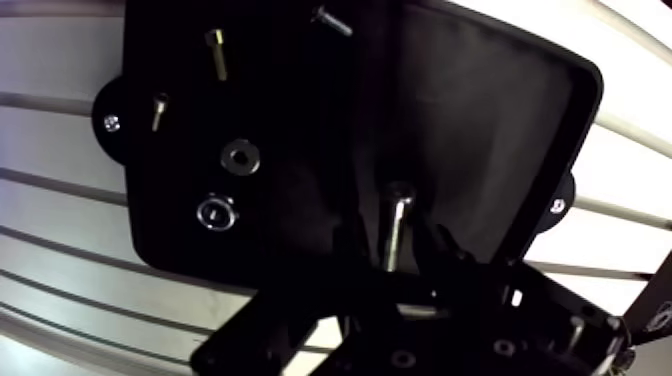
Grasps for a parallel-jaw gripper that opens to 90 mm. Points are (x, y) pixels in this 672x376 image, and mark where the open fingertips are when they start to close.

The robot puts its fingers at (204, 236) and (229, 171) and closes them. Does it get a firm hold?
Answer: Yes

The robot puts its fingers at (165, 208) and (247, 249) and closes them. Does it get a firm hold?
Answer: No

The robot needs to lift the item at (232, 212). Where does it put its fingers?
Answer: [[178, 191], [259, 222]]

